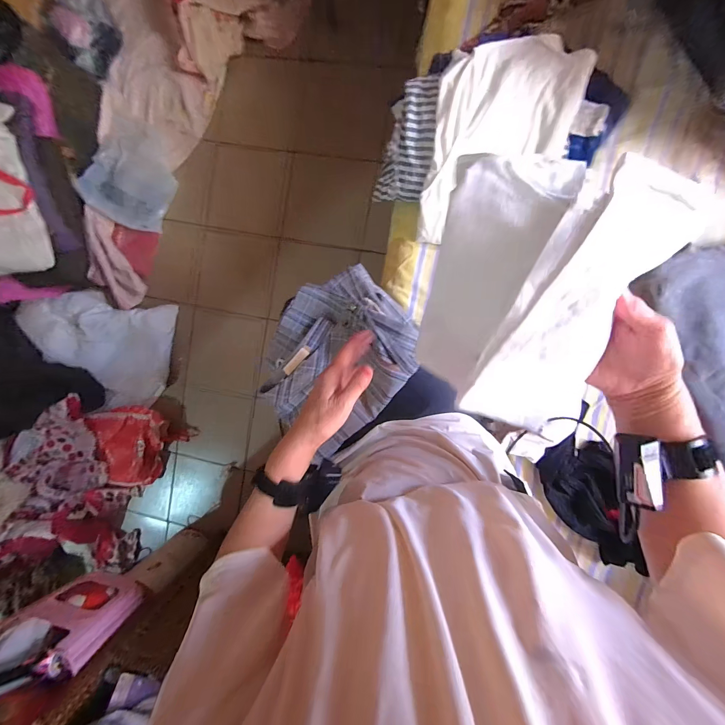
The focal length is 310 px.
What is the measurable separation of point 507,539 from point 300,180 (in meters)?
1.100

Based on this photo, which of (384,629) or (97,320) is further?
(97,320)

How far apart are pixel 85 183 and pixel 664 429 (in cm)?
160.9

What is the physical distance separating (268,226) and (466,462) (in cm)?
113.1

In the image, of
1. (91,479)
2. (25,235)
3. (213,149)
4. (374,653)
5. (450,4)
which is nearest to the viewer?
(374,653)

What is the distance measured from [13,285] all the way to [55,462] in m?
0.652

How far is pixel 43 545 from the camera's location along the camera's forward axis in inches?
44.14

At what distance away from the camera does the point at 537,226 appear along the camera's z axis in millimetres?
244

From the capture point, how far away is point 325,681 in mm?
201

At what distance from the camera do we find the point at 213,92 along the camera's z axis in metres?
1.042

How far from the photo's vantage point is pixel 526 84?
0.471 metres

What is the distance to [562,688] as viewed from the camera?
18.1 cm

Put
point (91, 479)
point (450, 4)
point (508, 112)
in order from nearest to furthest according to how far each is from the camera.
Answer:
1. point (508, 112)
2. point (450, 4)
3. point (91, 479)

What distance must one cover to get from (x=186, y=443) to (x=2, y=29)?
1.282m

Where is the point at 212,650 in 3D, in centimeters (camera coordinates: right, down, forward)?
(-13.9, 26.7, 28.4)

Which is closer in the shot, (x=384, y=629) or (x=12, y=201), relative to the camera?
(x=384, y=629)

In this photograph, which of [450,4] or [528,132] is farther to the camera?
[450,4]

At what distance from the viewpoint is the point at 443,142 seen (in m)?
0.500

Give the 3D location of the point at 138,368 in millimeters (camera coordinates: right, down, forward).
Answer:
(-882, 23, 1211)

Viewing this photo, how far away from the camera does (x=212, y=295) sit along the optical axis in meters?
1.167

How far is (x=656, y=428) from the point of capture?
30.5 cm

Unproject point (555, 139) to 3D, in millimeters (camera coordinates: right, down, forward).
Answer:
(309, -358, 493)

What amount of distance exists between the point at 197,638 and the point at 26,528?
129.4 centimetres
